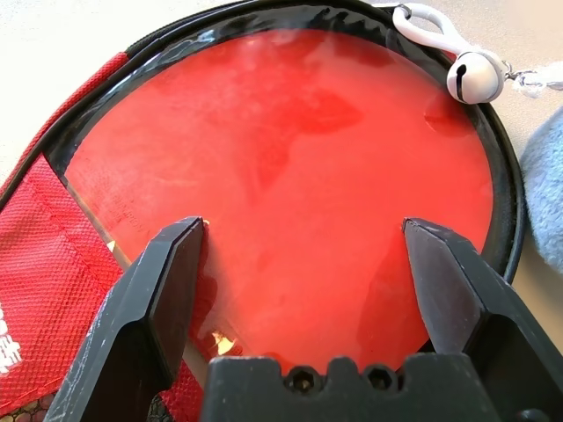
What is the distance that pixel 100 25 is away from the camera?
16.9cm

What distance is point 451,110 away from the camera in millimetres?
149

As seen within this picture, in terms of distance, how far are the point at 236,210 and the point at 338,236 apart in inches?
1.47

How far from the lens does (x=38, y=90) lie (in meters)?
0.153

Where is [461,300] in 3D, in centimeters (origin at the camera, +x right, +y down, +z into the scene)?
(4.5, 2.2, 8.3)

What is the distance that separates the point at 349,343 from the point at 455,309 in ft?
0.125

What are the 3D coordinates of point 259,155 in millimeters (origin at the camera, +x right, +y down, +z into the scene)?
(-6, -21, 132)

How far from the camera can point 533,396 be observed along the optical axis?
0.214ft

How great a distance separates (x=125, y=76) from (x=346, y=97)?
9.4 centimetres

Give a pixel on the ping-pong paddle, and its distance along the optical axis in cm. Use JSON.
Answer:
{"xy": [335, 265], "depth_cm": 12.0}

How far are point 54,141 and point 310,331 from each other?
4.63 inches

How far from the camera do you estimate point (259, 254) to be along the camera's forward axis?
0.394ft

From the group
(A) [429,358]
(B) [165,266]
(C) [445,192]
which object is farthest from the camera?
(C) [445,192]

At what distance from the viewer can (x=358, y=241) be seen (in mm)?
122

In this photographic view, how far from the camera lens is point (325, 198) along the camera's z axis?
12.7 centimetres

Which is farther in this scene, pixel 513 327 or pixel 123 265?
pixel 123 265

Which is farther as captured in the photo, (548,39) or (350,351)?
(548,39)

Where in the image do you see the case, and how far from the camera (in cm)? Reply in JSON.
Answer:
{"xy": [290, 201], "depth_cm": 12.6}

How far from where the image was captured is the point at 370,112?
0.145 meters
